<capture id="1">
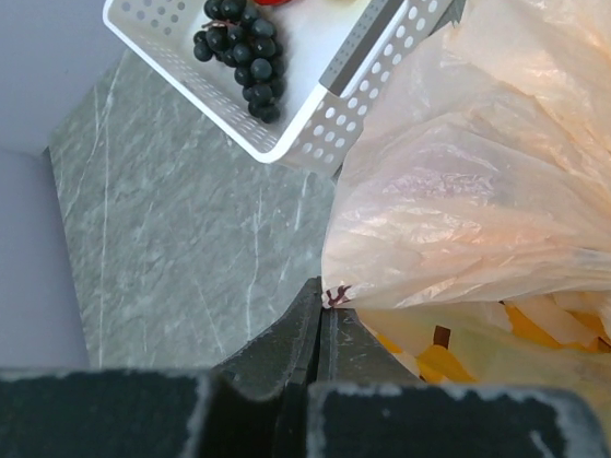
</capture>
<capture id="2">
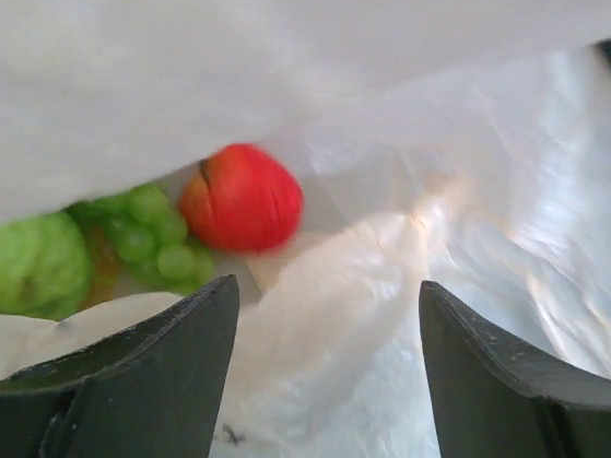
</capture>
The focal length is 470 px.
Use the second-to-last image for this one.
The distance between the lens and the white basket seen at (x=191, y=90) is 38.4 centimeters.
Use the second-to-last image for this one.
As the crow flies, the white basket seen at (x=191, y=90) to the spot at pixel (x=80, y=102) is 33.2 centimeters.
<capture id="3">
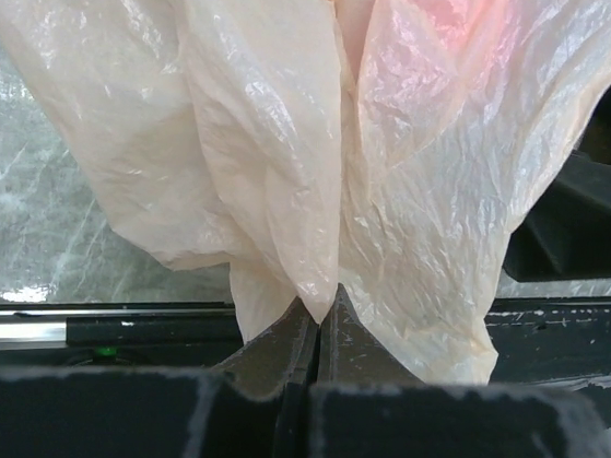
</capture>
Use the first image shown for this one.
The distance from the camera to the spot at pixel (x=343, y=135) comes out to 35.5 centimeters.
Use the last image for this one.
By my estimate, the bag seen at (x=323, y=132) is 12.4 centimeters from the camera.
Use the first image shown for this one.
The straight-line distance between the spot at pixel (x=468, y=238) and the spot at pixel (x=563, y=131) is 4.1 centimeters.
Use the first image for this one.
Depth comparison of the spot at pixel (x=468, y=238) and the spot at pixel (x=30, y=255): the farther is the spot at pixel (x=30, y=255).
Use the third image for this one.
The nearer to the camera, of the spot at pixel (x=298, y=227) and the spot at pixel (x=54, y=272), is the spot at pixel (x=298, y=227).
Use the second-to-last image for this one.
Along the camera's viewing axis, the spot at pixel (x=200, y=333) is 11.6 centimeters out.
